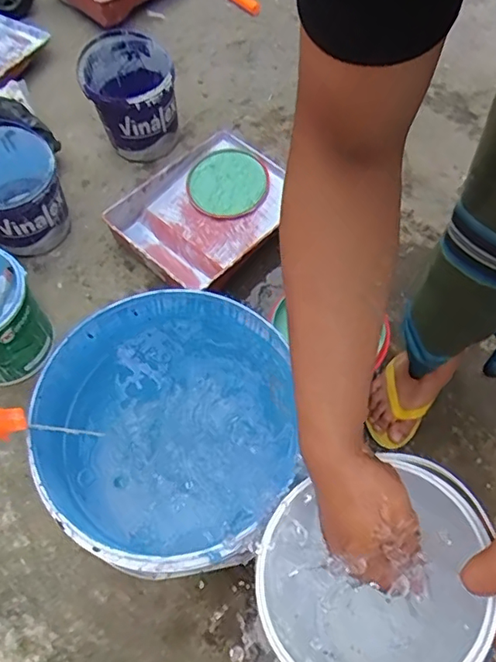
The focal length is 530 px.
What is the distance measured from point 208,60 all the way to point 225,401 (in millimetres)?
1042

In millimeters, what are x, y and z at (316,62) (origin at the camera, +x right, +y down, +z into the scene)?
(44, -170, 334)

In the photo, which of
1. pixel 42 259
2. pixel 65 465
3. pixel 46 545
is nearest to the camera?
pixel 65 465

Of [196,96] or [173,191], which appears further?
[196,96]

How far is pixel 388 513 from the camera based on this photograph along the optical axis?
0.381 metres

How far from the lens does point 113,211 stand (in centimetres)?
107.0

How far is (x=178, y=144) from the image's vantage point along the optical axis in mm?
1221

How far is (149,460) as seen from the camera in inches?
24.60

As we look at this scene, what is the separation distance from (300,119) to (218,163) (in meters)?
0.826

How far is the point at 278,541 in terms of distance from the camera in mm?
446

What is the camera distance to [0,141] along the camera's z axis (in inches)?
40.22

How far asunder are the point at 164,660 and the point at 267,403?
0.445m

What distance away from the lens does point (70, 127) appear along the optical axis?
1236mm

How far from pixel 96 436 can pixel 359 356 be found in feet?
1.249

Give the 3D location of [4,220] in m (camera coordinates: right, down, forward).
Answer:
(-0.458, -0.208, 0.989)

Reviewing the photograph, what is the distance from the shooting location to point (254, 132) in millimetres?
1248

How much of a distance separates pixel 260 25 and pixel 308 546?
135.6cm

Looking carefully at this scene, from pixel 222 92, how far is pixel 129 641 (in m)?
1.169

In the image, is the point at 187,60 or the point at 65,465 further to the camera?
the point at 187,60

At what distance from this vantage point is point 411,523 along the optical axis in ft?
1.261

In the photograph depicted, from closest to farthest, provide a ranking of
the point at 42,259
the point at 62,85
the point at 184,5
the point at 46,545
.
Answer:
the point at 46,545, the point at 42,259, the point at 62,85, the point at 184,5

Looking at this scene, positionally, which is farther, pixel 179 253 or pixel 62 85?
pixel 62 85

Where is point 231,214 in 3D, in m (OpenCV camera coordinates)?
(-0.035, -0.248, 1.118)
